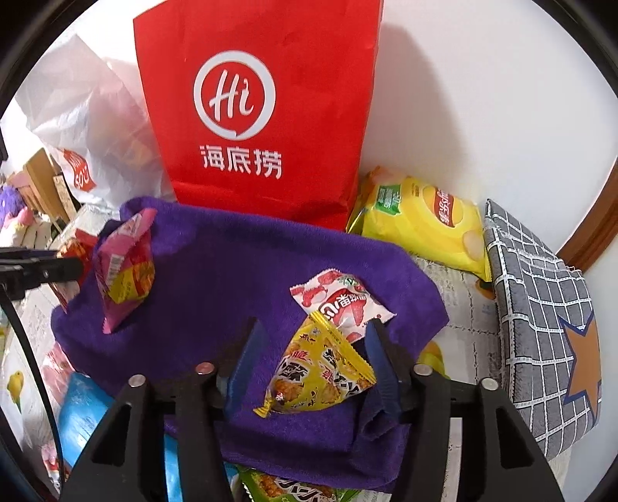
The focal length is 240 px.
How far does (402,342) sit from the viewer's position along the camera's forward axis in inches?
6.58

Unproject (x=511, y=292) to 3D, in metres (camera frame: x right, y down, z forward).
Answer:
(0.195, 0.029, 0.173)

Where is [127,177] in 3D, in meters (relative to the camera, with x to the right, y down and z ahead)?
(-0.244, -0.113, 0.226)

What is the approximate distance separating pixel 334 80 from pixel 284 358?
0.613 feet

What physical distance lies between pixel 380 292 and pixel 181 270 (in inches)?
7.89

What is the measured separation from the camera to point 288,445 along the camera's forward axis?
13.6 centimetres

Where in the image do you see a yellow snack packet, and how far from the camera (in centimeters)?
[317, 375], 12.7 centimeters

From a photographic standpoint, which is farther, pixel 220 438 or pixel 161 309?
pixel 161 309

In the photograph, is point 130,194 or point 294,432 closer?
point 294,432

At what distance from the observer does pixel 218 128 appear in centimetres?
17.9

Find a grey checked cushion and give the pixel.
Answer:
[541, 309]

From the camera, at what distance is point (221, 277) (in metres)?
0.223

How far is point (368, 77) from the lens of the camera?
0.119 m

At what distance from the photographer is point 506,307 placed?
17.1 cm

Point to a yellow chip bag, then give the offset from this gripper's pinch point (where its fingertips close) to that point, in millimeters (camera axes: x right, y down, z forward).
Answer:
(425, 224), offset (120, -78, 106)

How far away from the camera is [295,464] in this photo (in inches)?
4.88

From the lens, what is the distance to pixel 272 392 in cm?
11.1

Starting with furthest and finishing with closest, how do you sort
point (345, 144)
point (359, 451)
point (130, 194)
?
1. point (130, 194)
2. point (345, 144)
3. point (359, 451)

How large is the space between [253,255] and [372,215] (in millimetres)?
128

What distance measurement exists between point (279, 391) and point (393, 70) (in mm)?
312

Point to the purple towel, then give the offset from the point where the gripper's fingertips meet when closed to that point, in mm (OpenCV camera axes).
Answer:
(224, 270), offset (-90, -29, 98)
